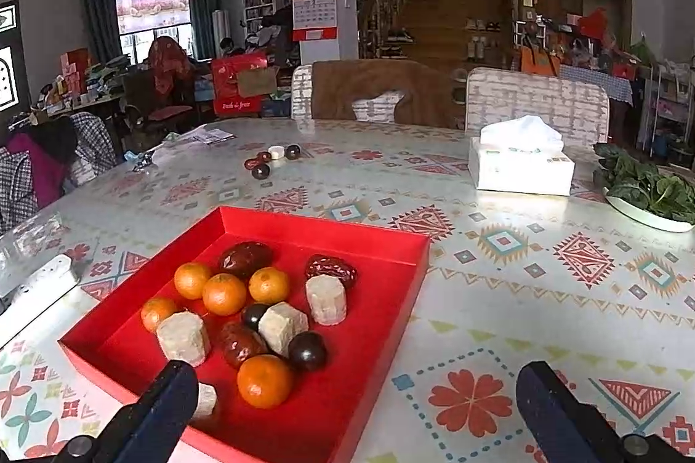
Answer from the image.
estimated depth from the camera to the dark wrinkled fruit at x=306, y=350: 24cm
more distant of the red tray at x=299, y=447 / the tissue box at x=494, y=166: The tissue box
